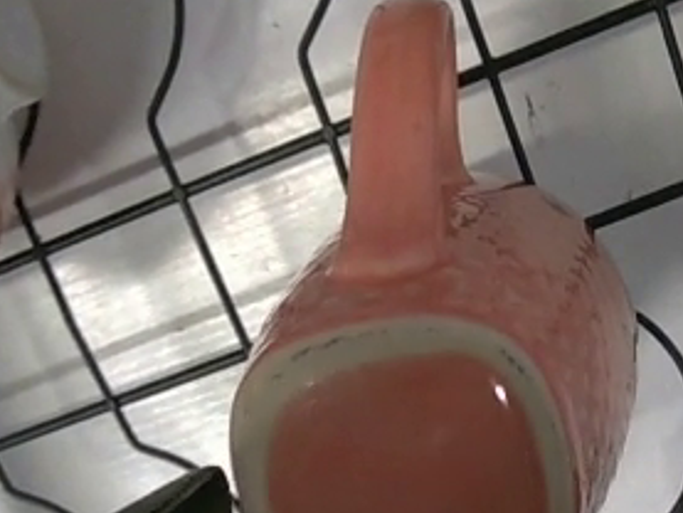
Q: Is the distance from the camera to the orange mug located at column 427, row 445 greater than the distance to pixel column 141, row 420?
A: no
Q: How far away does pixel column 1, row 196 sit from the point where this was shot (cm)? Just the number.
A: 19.2
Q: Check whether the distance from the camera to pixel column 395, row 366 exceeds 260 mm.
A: no
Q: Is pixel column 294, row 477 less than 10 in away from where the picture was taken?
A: yes
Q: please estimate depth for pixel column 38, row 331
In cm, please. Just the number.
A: 24.0
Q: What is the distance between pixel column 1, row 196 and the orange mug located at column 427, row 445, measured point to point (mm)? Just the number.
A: 110
